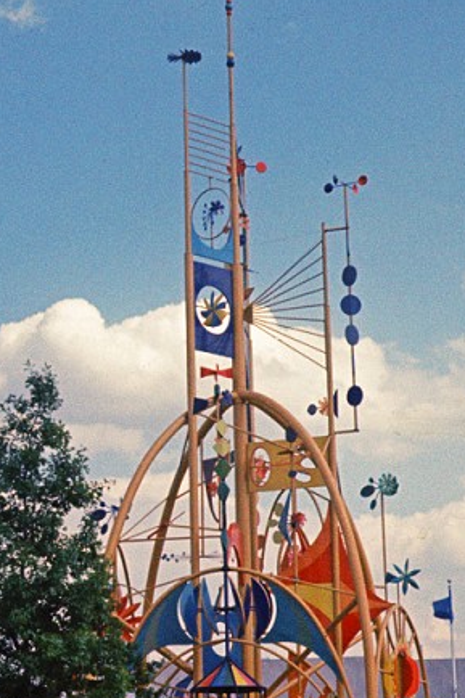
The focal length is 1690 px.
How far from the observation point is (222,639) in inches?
1867

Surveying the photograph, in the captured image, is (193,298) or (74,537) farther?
(193,298)

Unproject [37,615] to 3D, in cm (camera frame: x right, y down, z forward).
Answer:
(-397, 543, 3433)

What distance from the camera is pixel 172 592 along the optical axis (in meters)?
48.9

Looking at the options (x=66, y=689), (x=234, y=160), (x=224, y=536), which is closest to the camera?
(x=66, y=689)

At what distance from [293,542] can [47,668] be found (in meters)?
18.8

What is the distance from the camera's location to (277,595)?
48.4 m

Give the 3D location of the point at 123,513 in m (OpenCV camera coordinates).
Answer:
(-3.37, 5.08, 52.04)

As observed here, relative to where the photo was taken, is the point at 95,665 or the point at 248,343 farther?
the point at 248,343

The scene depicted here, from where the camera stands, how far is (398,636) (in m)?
49.9

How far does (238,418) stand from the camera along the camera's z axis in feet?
176

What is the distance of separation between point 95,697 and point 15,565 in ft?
10.3

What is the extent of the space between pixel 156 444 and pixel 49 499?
57.2ft

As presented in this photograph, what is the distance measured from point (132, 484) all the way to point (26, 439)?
1716cm

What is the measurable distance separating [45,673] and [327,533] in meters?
20.9

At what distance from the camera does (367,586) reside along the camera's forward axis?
50863mm

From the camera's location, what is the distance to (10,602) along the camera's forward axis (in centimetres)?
3388

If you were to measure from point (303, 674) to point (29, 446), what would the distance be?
1620cm

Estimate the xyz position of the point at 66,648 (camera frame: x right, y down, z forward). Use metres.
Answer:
(-3.29, 5.96, 33.44)

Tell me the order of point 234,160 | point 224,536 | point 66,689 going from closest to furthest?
point 66,689 < point 224,536 < point 234,160

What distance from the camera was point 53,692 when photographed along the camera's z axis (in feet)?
111

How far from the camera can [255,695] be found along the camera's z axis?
5168 centimetres

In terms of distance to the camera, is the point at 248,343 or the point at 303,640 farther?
the point at 248,343
